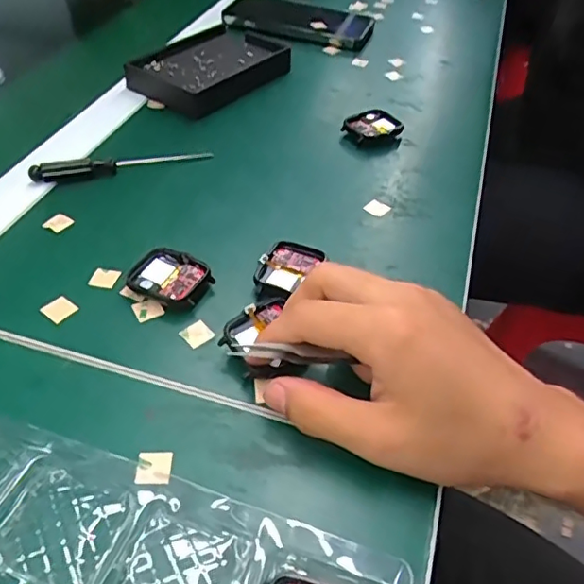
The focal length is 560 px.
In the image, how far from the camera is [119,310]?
12.90 inches

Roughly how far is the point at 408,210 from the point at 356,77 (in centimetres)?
23.3

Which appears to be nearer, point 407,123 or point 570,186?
point 407,123

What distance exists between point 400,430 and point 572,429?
7.8cm

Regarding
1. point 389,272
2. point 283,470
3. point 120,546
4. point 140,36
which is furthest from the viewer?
point 140,36

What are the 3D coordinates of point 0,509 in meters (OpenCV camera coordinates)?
(-0.123, 0.092, 0.237)

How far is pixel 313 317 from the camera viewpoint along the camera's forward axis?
25.5 cm

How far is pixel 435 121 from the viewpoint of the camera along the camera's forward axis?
47.4cm

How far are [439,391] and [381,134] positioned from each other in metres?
0.29

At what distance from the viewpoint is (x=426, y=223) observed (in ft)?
1.29

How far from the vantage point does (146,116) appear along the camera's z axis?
1.573ft

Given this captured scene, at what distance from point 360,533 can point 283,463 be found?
4.6cm

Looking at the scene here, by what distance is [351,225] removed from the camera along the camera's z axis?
38.5cm

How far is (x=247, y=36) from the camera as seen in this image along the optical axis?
0.57m

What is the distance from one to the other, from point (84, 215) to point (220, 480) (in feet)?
0.72

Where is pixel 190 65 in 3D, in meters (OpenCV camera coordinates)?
(-0.094, -0.209, 0.520)

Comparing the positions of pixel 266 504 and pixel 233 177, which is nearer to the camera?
pixel 266 504

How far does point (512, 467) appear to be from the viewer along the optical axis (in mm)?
239

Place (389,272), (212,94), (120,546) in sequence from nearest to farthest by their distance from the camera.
(120,546) < (389,272) < (212,94)

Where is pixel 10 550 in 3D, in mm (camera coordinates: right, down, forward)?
(-112, 103, 225)

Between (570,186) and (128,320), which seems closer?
(128,320)

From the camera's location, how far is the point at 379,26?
64.0 centimetres

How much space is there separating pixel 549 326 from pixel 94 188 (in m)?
0.73
